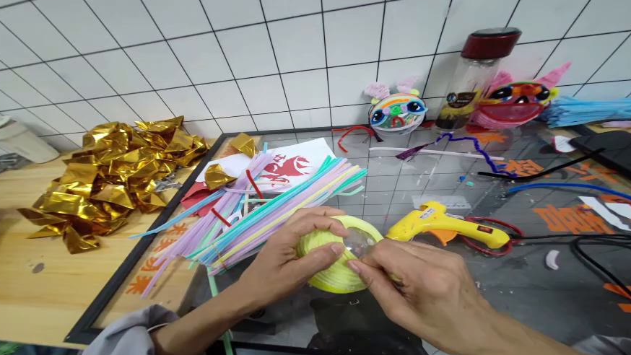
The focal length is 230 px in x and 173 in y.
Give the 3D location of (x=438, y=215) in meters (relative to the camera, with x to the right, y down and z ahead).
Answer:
(0.163, 0.070, 0.304)

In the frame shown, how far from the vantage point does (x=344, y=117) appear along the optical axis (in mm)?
585

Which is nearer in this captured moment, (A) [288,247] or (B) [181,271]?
(A) [288,247]

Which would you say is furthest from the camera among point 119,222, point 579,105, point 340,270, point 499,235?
point 579,105

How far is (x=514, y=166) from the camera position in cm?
41.3

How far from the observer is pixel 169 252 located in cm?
29.7

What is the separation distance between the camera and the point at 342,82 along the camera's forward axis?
0.517 m

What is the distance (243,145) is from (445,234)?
0.441m

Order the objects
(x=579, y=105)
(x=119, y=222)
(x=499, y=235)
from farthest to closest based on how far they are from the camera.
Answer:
(x=579, y=105) → (x=119, y=222) → (x=499, y=235)

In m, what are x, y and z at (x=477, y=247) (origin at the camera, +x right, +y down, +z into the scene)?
(0.199, 0.116, 0.275)

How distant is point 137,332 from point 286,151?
1.468 ft

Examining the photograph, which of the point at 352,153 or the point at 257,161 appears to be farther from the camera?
the point at 352,153

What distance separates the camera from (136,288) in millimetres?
273

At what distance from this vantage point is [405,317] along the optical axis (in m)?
0.141

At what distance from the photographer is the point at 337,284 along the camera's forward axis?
0.192 metres

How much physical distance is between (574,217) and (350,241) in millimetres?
330

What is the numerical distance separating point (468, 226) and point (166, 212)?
47.4 centimetres

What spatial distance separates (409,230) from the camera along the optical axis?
28.8 cm

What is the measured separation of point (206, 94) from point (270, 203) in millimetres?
411

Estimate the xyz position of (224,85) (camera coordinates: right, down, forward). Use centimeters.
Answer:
(-20.2, -26.0, 52.9)

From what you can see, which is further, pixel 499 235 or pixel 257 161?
pixel 257 161

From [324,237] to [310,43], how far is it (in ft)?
1.556

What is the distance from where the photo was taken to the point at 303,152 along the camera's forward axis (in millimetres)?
514
